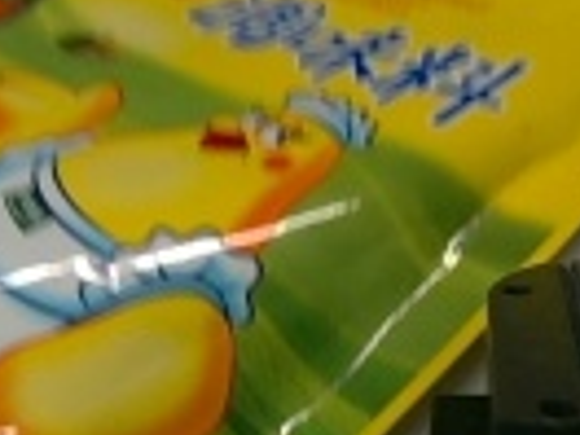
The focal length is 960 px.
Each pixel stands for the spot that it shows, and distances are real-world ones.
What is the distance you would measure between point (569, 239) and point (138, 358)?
0.224 feet

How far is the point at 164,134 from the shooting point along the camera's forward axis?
17.8cm

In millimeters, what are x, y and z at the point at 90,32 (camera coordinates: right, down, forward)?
(-37, -35, 200)

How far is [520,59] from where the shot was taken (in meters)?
0.173

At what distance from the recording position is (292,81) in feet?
0.595

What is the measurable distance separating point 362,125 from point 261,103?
0.020 m

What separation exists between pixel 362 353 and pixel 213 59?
7.5cm

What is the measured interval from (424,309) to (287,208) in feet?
0.096

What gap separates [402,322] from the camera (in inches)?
5.55

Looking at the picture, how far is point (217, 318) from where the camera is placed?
0.142m

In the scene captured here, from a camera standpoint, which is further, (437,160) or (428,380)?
(437,160)

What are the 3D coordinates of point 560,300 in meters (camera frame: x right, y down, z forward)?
(0.029, 0.009, 0.101)

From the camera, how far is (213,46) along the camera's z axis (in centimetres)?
19.2

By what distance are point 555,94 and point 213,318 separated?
73mm

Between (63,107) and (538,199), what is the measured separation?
0.088 m

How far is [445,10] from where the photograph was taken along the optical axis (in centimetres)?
18.5

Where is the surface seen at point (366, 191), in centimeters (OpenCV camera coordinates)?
(1.3, -0.4, 15.8)

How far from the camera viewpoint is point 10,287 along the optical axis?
0.522ft

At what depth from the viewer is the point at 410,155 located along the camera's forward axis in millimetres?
163
